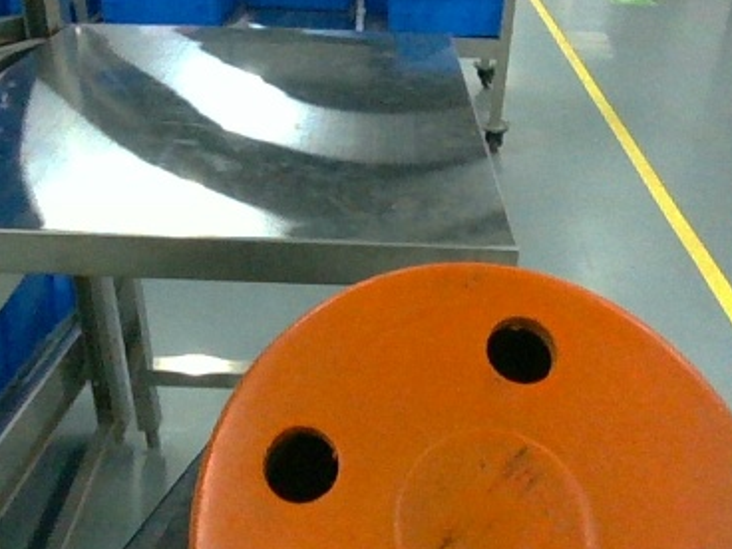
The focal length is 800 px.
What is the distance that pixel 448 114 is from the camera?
2.776ft

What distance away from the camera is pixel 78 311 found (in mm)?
1319

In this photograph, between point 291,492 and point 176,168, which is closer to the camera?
point 291,492

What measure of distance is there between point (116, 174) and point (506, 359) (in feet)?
2.192

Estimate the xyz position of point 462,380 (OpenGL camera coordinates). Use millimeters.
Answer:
(8, -9, -67)

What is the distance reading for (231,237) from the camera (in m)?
0.597

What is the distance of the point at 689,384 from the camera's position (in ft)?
0.221

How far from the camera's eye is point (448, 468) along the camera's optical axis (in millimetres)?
67

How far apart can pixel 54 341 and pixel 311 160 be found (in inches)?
31.86

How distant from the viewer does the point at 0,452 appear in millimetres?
1077

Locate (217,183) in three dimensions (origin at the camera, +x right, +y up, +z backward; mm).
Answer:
(-127, 77, -679)

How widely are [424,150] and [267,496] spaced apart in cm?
71.0

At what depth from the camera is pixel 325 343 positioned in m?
0.068

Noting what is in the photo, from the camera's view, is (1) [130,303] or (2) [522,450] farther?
(1) [130,303]

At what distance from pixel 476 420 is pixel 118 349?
1364mm

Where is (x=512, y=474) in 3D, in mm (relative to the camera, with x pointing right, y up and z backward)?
(12, -17, -67)

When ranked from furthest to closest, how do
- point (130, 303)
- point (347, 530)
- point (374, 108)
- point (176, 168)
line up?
point (130, 303) → point (374, 108) → point (176, 168) → point (347, 530)

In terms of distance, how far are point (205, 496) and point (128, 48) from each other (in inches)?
41.39

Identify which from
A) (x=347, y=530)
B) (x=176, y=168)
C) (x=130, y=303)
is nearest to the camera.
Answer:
(x=347, y=530)

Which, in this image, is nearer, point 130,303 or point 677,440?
point 677,440

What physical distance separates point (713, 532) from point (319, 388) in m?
0.034

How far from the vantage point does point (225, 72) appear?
946mm

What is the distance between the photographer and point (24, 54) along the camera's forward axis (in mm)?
998
